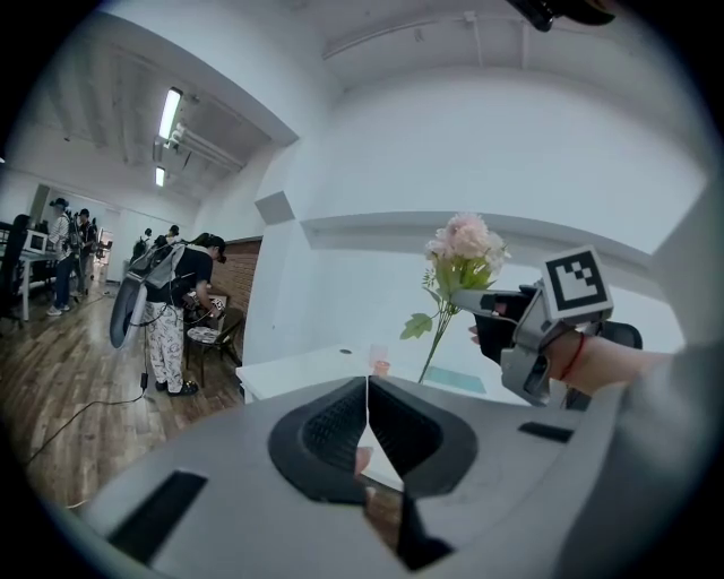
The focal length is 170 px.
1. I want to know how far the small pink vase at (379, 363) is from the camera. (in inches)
17.9 inches
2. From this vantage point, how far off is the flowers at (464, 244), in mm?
202 millimeters
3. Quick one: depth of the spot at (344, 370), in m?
0.642 meters
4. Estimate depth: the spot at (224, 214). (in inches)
83.6 inches
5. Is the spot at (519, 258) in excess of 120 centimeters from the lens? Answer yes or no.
No
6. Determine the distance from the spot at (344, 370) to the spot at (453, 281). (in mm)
568 millimeters
